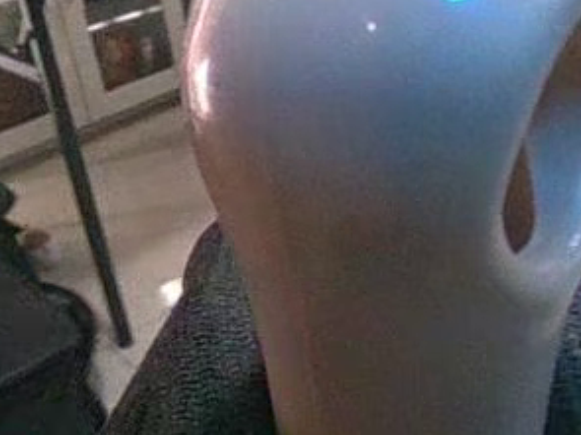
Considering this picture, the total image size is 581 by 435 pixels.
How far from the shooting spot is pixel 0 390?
0.884 meters

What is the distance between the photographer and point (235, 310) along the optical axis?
0.067 m

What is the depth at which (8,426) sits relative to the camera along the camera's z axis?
900mm

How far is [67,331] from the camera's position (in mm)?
954

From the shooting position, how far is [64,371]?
93.8cm

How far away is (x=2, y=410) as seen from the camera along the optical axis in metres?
0.890

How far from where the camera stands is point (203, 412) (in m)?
0.062

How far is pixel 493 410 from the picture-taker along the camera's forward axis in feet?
0.183

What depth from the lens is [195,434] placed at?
0.062 meters
